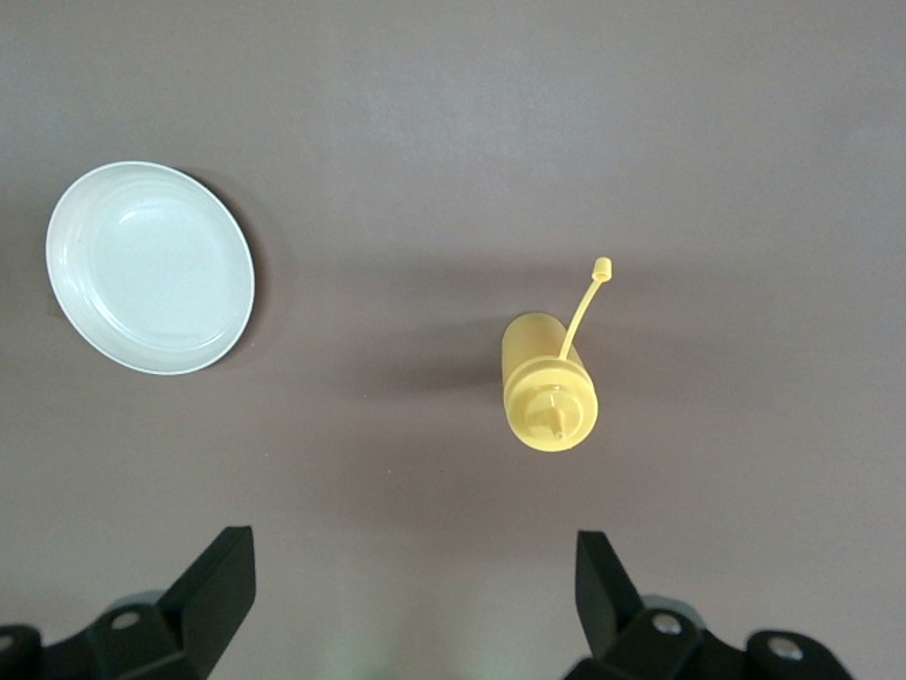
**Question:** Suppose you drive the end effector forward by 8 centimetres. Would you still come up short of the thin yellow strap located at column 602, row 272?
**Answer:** Yes

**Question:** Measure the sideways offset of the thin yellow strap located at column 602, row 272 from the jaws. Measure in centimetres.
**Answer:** 9.6 centimetres right

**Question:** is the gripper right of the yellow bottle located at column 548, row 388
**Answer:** No

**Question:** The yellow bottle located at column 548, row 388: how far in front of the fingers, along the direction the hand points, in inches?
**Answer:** 7.8 inches

